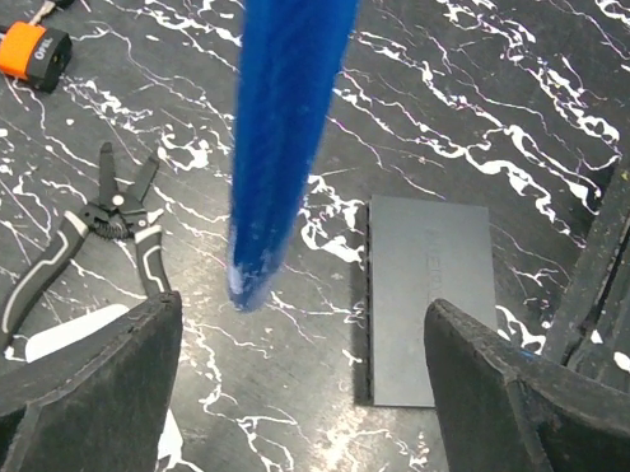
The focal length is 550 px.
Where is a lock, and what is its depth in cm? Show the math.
Location: (32, 55)
Edge pixels: (7, 74), (30, 25)
Size in pixels = √((30 - 7)² + (74 - 25)²) = 54 px
Actual size ≈ 4.2 cm
Depth = focal length · actual size / size in pixels = 550 · 4.2 / 54 = 42.8 cm
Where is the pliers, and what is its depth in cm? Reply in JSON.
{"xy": [115, 216], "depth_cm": 40.8}
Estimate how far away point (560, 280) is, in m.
0.47
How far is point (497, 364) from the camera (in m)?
0.10
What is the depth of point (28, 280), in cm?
37.4
